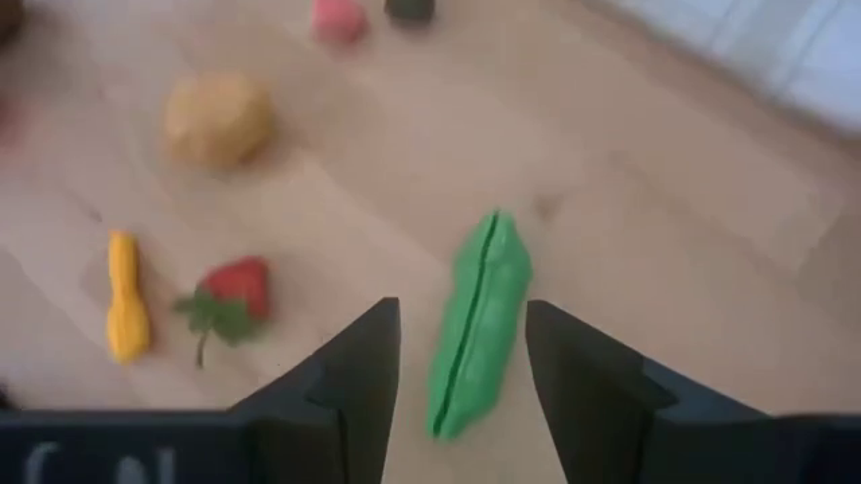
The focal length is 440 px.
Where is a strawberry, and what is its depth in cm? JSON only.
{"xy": [225, 308], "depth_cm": 20.1}
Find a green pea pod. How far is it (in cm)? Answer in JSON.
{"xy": [491, 264], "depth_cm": 18.6}
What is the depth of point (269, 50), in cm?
25.1
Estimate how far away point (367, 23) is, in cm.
25.6
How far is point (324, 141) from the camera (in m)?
0.245
